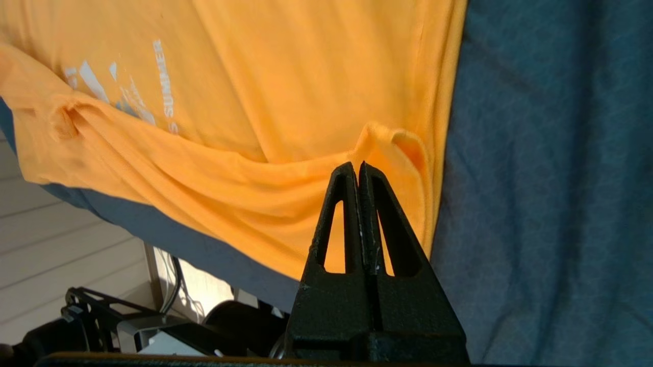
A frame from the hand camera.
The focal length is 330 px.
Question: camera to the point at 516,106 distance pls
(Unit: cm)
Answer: Approximately 14.8 cm.

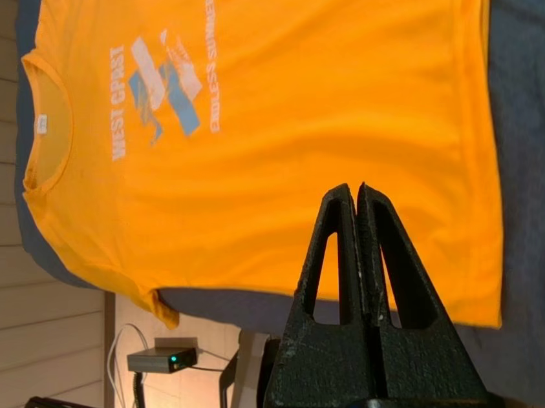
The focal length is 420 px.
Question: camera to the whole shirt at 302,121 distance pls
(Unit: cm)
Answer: Approximately 33.4 cm.

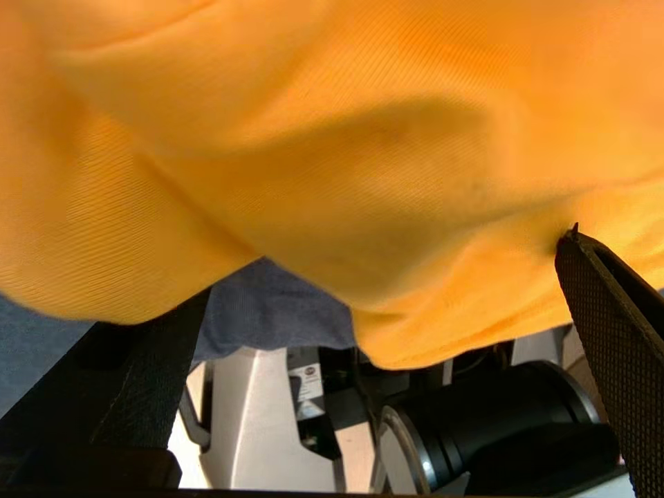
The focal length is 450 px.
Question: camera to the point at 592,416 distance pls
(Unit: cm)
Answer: Approximately 36.1 cm.

